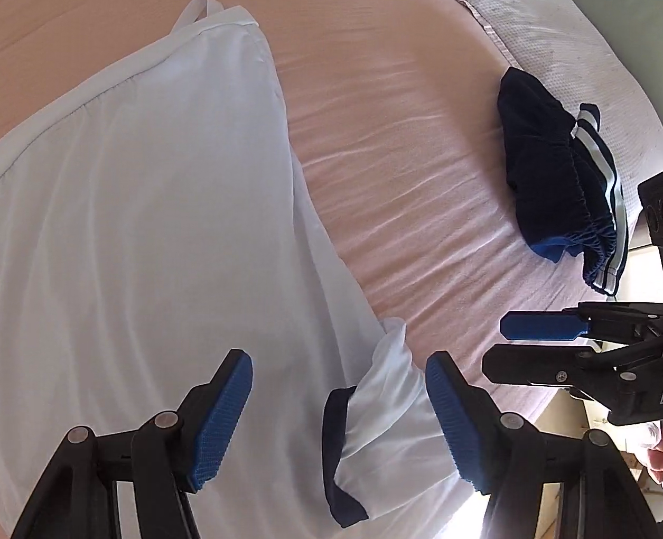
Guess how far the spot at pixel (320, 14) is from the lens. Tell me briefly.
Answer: The range from the camera to the spot at pixel (320, 14) is 23.8 cm.
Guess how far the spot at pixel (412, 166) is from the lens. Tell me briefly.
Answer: The range from the camera to the spot at pixel (412, 166) is 22.8 cm.
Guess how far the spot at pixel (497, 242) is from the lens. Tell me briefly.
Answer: The range from the camera to the spot at pixel (497, 242) is 23.9 cm.
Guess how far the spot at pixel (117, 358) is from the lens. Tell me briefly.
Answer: The range from the camera to the spot at pixel (117, 358) is 14.2 cm.
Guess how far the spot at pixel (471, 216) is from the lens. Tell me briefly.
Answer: The range from the camera to the spot at pixel (471, 216) is 23.6 cm.
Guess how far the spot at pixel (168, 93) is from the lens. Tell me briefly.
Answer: The range from the camera to the spot at pixel (168, 93) is 17.1 cm.
